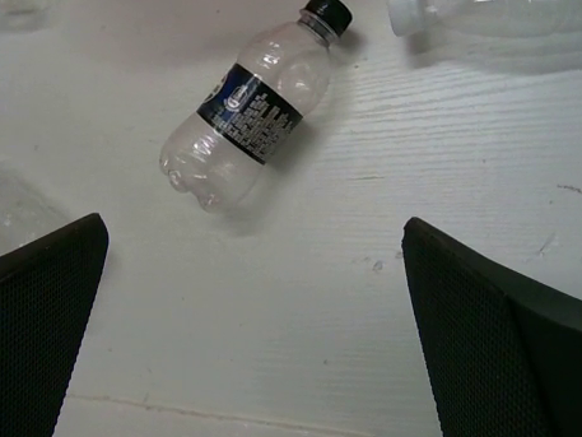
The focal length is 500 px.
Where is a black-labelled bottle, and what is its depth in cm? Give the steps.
Location: (215, 156)
Edge pixels: (185, 192), (342, 4)
Size in pixels = √((342 - 185)² + (192 - 4)²) = 245 px
True size ≈ 15.3 cm
Distance from the camera = focal length · true size / size in pixels = 500 · 15.3 / 245 = 31.2 cm
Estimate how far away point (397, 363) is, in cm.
29.4
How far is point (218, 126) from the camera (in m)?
0.303
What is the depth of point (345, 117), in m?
0.332
